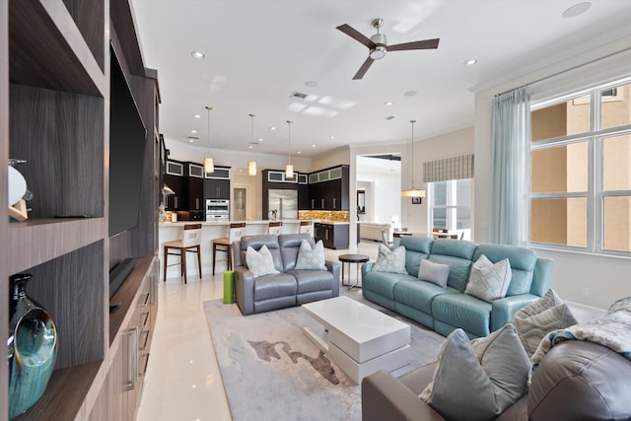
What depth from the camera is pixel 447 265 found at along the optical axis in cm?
330

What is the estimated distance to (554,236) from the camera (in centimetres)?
395

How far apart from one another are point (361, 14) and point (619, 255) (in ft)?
13.1

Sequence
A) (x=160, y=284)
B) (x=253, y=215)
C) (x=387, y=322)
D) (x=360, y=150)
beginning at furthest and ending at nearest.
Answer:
(x=253, y=215)
(x=360, y=150)
(x=160, y=284)
(x=387, y=322)

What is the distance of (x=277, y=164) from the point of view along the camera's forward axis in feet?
32.8

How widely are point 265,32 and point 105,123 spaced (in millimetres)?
2667

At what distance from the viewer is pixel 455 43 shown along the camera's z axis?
3229 mm

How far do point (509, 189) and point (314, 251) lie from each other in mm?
2898

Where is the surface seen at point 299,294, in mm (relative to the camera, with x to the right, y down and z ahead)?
(-214, 1101, 3650)

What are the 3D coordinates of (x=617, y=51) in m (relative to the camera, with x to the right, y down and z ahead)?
(3.33, -1.75, 3.06)

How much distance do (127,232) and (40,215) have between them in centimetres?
213

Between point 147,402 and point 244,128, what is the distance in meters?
5.79

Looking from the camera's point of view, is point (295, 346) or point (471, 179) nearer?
point (295, 346)

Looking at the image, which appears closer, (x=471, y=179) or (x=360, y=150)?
(x=471, y=179)

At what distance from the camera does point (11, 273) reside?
0.44 m

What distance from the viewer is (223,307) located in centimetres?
370

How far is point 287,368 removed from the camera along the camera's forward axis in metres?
2.29

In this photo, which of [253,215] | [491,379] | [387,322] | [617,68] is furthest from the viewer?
[253,215]

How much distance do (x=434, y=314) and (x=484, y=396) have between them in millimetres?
2032

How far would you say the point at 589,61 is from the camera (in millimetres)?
3275

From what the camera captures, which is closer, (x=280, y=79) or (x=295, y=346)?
(x=295, y=346)

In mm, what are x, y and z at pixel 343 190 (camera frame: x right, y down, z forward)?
(864, -606, 8539)

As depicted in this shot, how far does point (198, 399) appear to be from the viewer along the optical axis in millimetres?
1976
